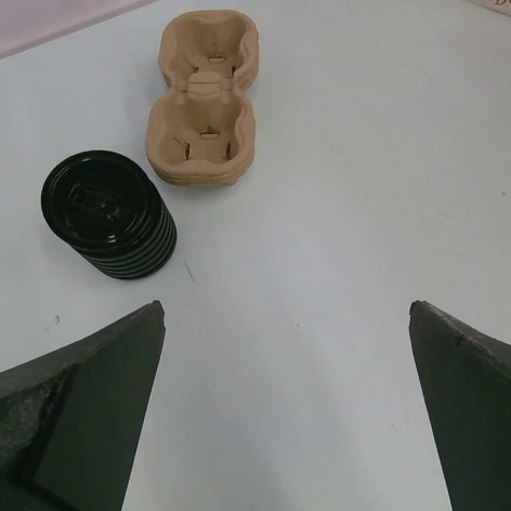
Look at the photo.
In image terms, the vertical direction the brown cardboard cup carrier must move to reach the takeout coffee is down.
Moving the brown cardboard cup carrier over to the takeout coffee requires a horizontal shift in the frame to the left.
